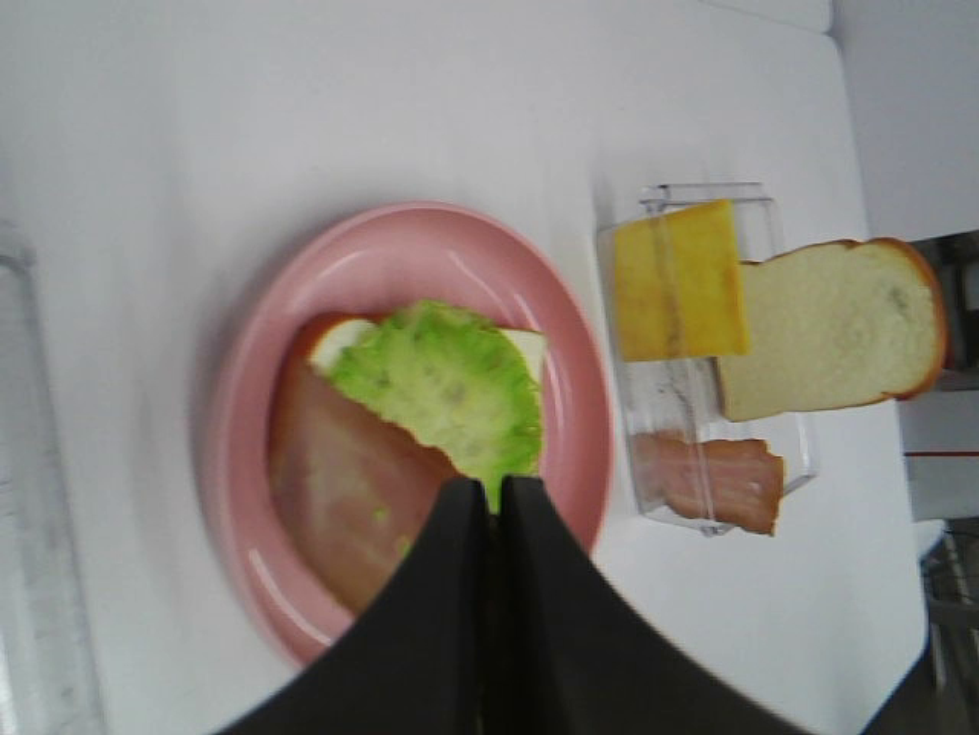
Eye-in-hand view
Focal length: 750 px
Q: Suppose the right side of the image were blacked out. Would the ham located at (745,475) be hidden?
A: yes
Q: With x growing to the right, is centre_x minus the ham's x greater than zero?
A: no
